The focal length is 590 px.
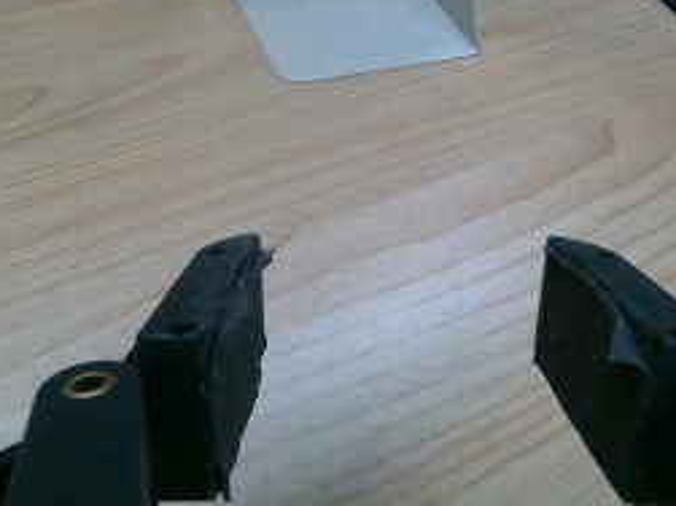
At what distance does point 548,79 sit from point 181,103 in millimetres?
143

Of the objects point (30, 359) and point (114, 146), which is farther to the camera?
point (114, 146)

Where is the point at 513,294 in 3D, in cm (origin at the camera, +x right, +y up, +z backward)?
(5.0, -1.2, -16.7)

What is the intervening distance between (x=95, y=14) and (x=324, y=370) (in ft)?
0.569

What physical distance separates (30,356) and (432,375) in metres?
0.099

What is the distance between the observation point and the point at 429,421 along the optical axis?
143mm

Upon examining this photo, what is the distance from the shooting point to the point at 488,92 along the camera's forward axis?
223 mm

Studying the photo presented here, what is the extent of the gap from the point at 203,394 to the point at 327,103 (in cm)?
15.7

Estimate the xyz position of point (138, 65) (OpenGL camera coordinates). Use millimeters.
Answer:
(-72, 68, -212)

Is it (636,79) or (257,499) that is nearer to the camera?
(257,499)

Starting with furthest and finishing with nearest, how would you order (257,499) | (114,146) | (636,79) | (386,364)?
(636,79) → (114,146) → (386,364) → (257,499)

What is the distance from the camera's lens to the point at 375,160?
19.5 cm

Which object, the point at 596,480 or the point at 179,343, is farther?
the point at 596,480

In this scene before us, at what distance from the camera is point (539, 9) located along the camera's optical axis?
0.265m

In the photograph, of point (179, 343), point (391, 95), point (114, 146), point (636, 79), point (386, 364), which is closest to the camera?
point (179, 343)

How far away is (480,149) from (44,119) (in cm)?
14.6

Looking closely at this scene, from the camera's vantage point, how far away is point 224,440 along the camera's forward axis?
0.076m

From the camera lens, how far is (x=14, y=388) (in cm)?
13.8

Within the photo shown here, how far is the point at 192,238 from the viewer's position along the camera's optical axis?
0.553 feet

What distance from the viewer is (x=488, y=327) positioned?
0.526 ft

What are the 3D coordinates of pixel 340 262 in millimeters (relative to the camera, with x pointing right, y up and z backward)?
(1, -3, -169)

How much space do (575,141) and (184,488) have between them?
0.615 ft

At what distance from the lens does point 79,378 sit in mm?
66
